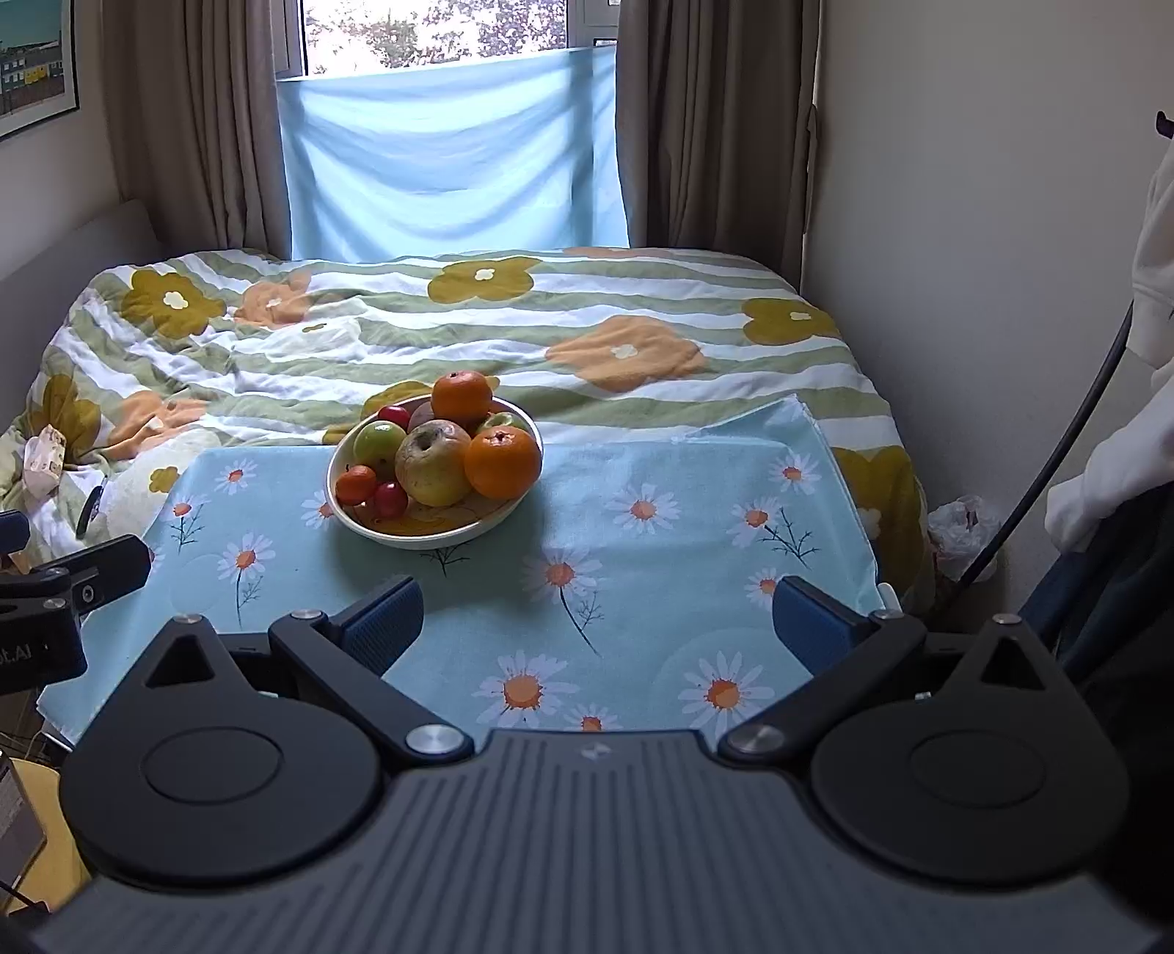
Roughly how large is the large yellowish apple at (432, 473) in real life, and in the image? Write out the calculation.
Physical size ≈ 7.3 cm
Edge pixels: (432, 420), (433, 507)
Size in the image = √((433 - 432)² + (507 - 420)²) = 87 px
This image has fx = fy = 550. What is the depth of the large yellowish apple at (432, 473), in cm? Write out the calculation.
Depth = focal length × physical size / size in the image = 550 × 7.3 / 87 = 46.1 cm
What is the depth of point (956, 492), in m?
0.858
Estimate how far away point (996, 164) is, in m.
0.626
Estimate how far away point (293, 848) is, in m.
0.035
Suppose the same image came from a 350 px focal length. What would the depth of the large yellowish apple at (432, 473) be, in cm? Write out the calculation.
Depth = focal length × physical size / size in the image = 350 × 7.3 / 87 = 29.4 cm
